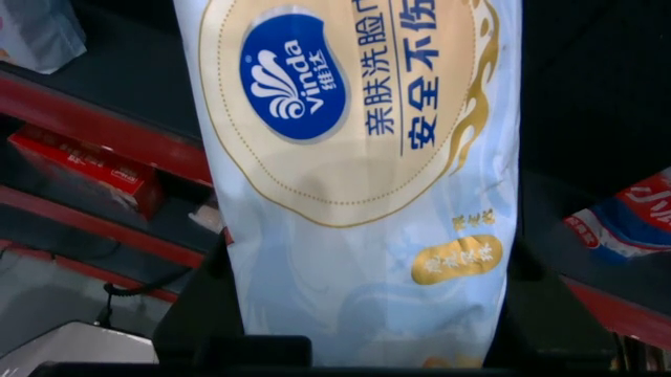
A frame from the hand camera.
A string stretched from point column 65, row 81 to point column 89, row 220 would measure eighteen inches.
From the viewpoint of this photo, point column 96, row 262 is forty-one inches away.
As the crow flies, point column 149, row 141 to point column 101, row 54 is five inches.
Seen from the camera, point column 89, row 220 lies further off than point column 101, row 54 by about thirteen inches.
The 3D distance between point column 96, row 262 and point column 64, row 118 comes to thirty-four inches.
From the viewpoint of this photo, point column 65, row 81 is fourteen inches away.
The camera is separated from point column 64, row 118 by fourteen inches.
